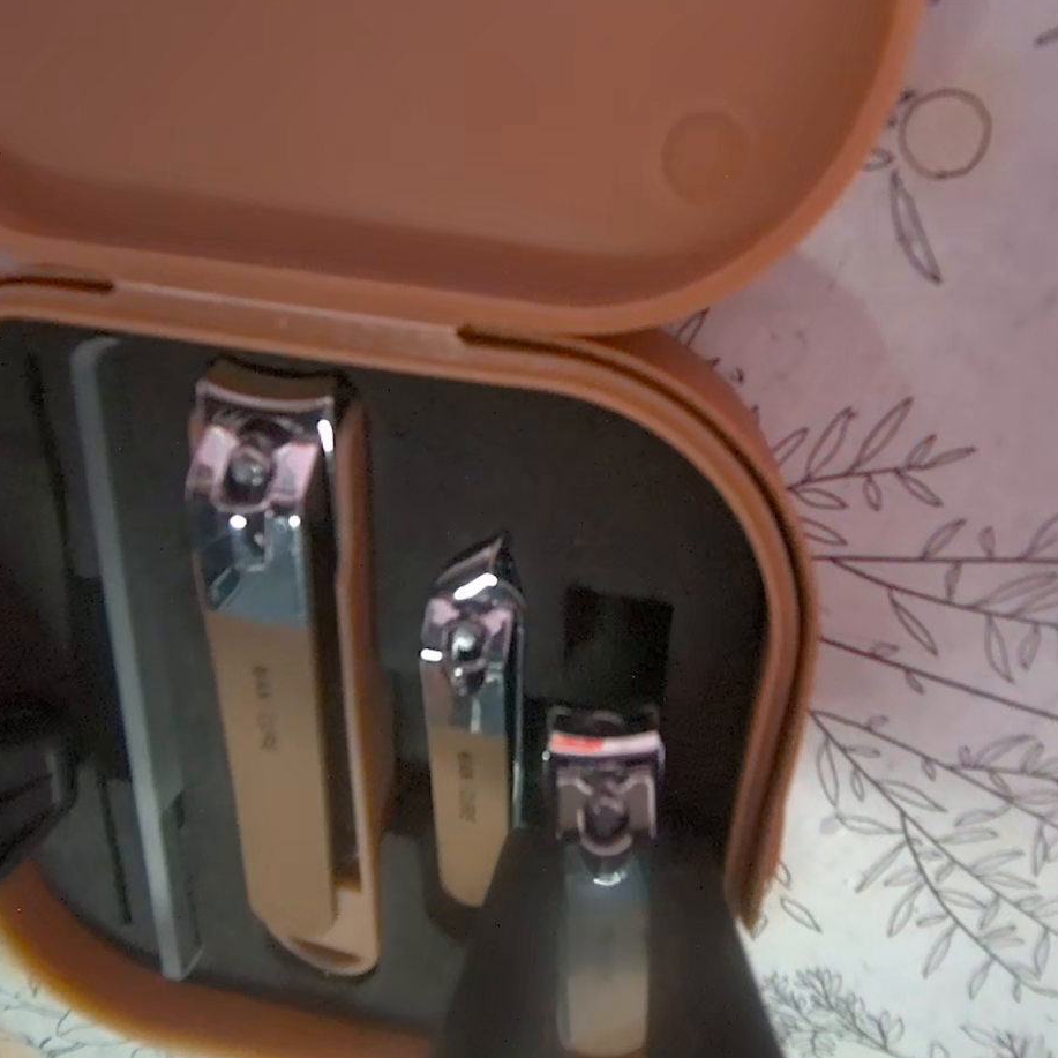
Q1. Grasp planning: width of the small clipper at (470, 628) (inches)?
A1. I'd estimate 0.4 in.

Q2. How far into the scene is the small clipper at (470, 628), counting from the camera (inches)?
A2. Depth: 3.6 in.

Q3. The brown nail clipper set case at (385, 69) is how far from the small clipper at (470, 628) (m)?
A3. Best guess: 0.057 m.

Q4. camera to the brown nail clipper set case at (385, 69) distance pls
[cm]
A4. It's roughly 7.6 cm from the lens.

